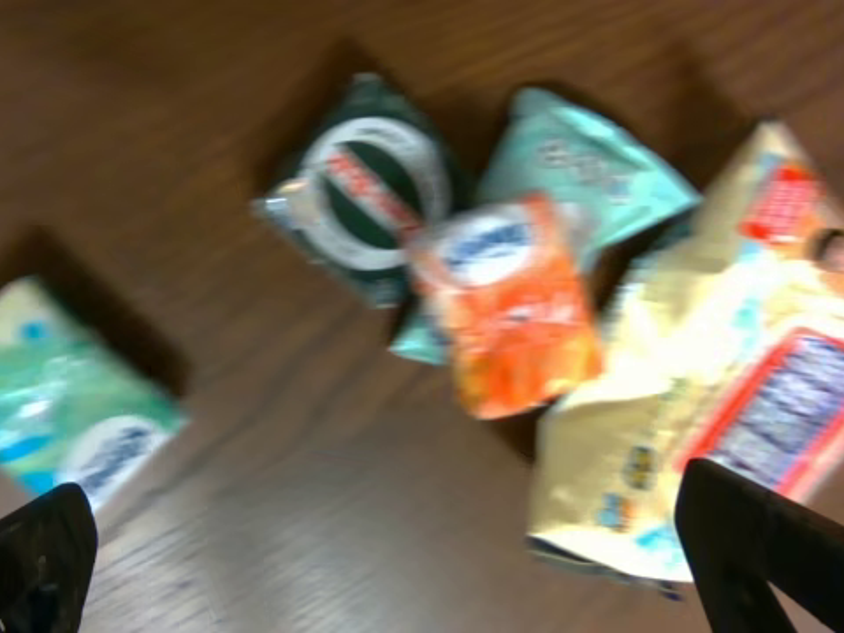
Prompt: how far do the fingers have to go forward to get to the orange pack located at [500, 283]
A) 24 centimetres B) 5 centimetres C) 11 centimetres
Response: C

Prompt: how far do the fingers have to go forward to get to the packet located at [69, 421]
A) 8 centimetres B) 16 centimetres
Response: A

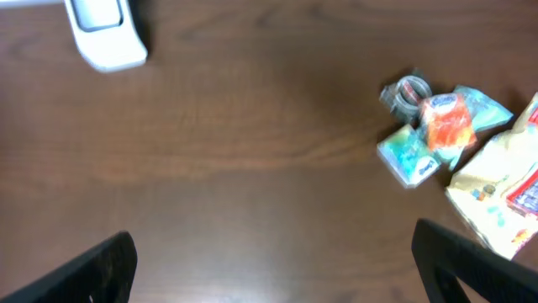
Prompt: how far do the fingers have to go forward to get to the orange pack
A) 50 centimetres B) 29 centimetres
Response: B

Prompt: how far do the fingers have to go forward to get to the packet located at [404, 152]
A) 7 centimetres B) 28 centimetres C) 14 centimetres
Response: B

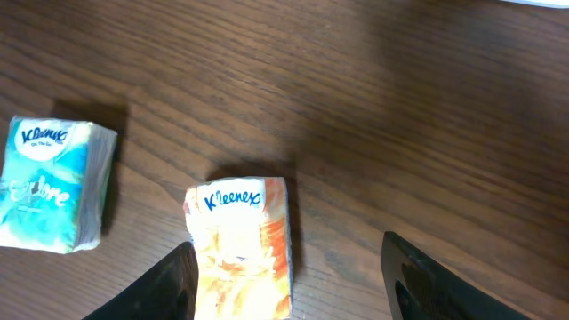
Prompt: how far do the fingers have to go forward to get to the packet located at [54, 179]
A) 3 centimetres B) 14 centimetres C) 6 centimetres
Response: C

